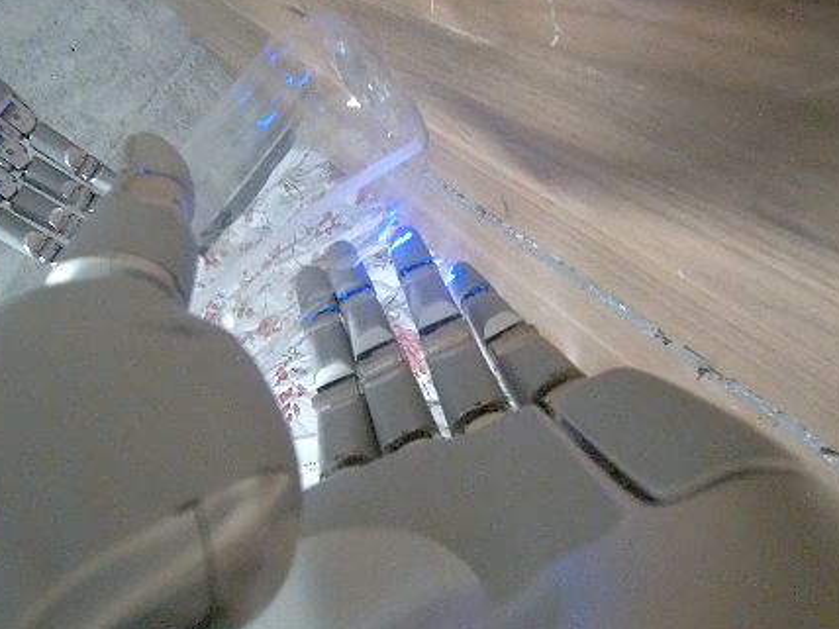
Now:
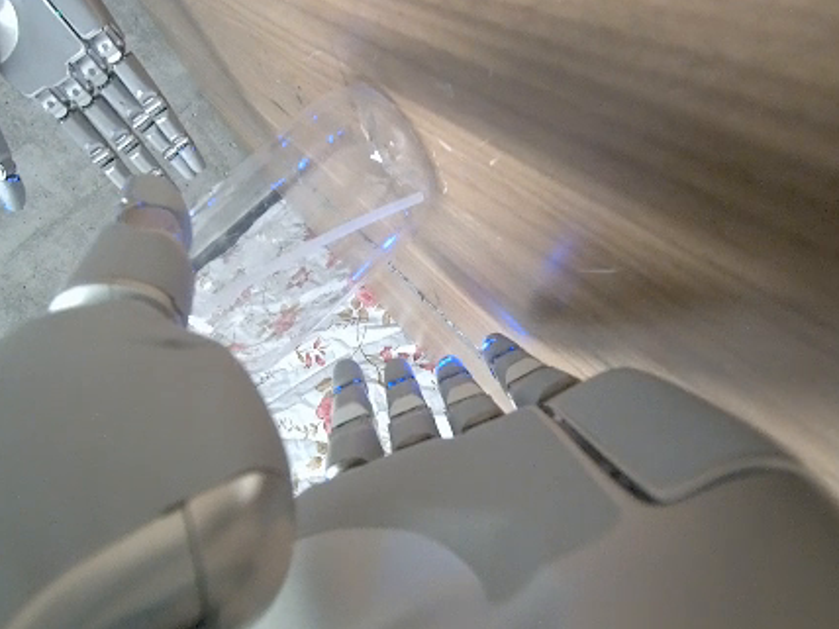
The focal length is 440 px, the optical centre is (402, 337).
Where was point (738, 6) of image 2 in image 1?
out of view
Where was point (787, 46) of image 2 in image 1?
out of view
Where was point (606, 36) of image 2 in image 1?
out of view
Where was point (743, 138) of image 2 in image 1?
out of view
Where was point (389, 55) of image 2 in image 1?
out of view
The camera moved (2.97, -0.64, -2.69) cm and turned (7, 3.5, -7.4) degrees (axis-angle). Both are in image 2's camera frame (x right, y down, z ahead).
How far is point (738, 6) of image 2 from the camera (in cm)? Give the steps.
In image 1: out of view, so can't triangulate
Estimated depth ≈ 5.5 cm
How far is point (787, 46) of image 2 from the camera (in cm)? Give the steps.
In image 1: out of view, so can't triangulate
Estimated depth ≈ 5.3 cm
